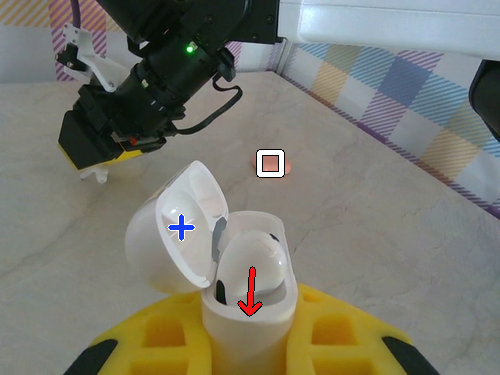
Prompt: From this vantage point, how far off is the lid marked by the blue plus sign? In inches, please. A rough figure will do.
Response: Approx. 3 inches

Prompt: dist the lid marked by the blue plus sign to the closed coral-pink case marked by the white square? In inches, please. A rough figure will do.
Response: Approx. 16 inches

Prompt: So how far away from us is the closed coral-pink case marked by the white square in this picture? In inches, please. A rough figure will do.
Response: Approx. 19 inches

